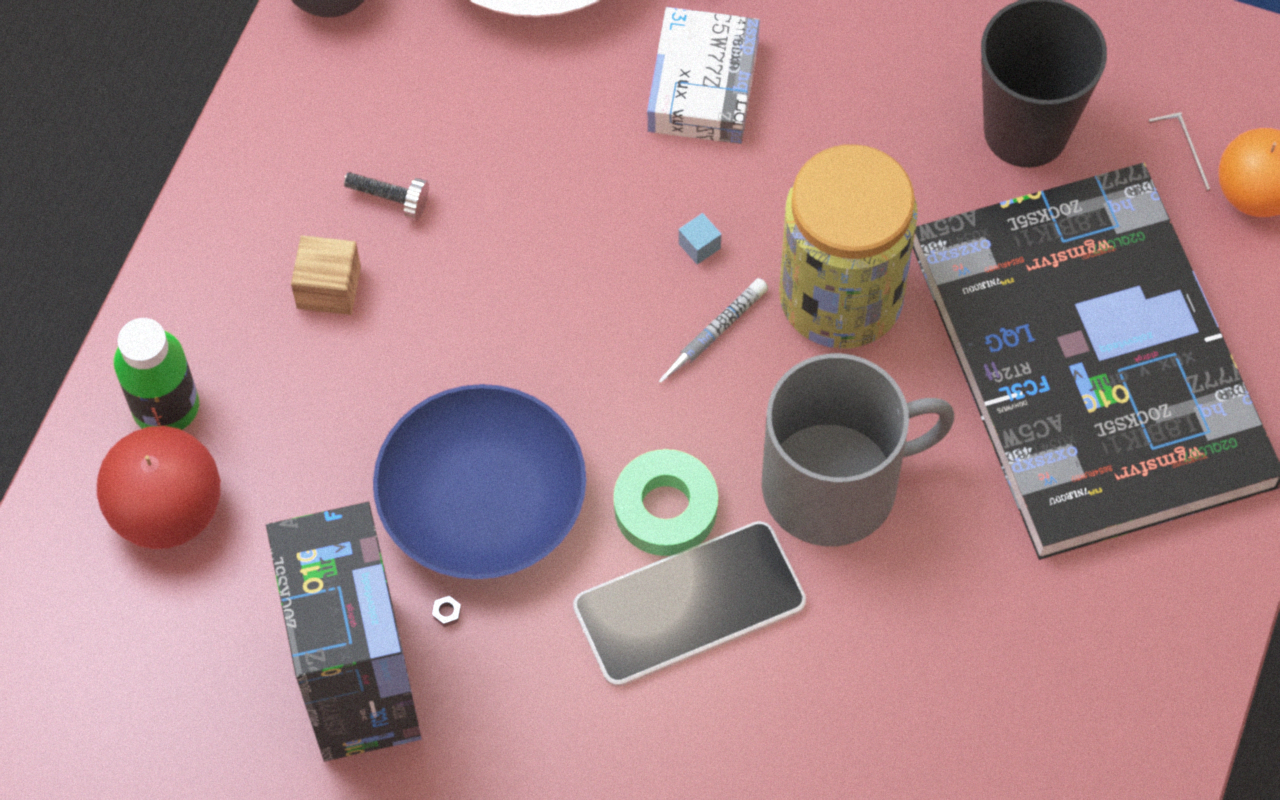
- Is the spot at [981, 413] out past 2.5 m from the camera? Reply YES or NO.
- NO.
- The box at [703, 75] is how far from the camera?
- 2.00 m.
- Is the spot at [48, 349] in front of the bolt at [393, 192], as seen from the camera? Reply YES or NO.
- NO.
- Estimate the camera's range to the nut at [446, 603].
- 1.85 m.
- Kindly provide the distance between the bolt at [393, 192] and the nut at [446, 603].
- 0.30 m.
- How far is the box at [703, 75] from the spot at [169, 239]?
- 0.39 m.
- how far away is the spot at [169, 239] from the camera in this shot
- 1.98 m.
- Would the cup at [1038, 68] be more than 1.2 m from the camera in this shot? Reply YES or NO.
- YES.
